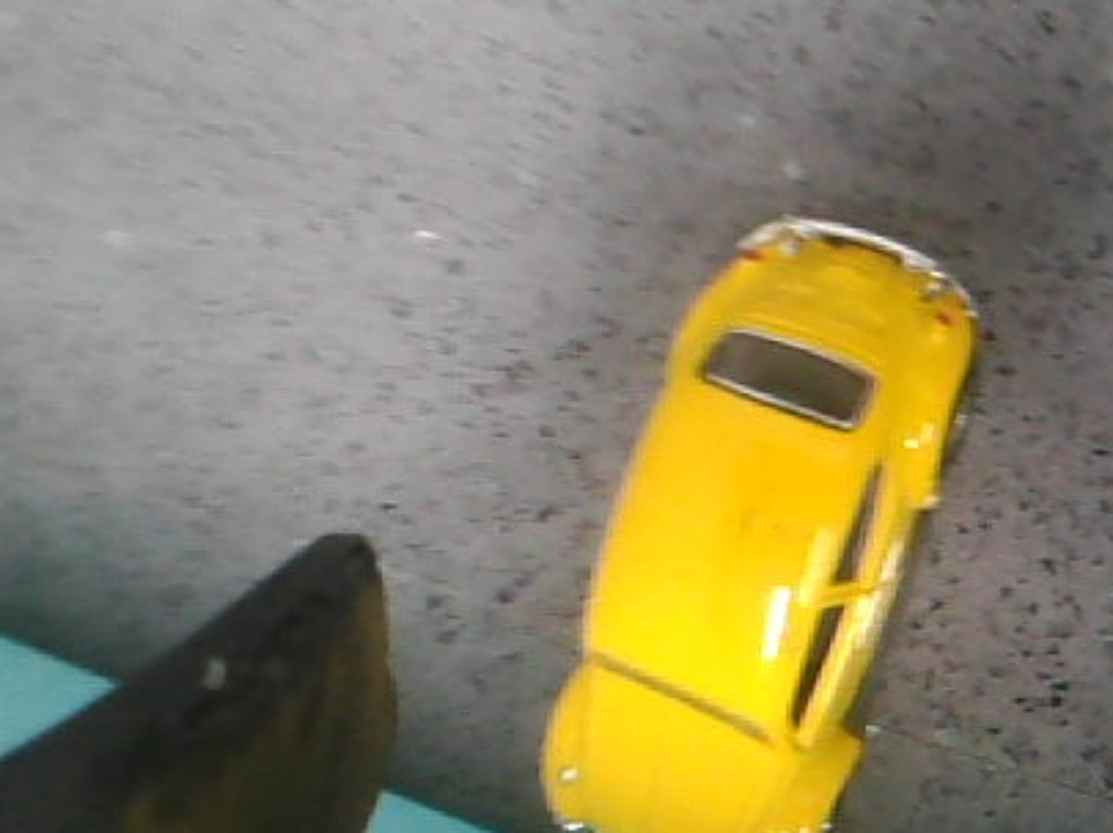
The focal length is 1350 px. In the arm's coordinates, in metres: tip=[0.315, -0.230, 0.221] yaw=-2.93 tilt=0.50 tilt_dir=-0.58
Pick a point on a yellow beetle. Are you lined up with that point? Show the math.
Yellow beetle: at (784, 471)
Where the gripper would land: (970, 520)
Gap right in the picture ≈ -0.018 m
Gap up in the picture ≈ 0.010 m
Picture right, in the arm's axes = (cos(yaw), sin(yaw)) = (cos(-2.93), sin(-2.93)) = (-0.978, -0.210)
Picture up, in the arm's axes = (-sin(yaw), cos(yaw)) = (0.210, -0.978)
Move = gap right × picture right + gap up × picture up = -0.018 × (-0.978, -0.210) + 0.010 × (0.210, -0.978) = (0.020, -0.006) m
New position = tip + move = (0.315, -0.230) + (0.020, -0.006) = (0.335, -0.236) m
Length of the move = √(0.020² + (-0.006)²) = 0.021 m
Lined up (within 0.02 m)? 0.021 ≥ 0.02, so no
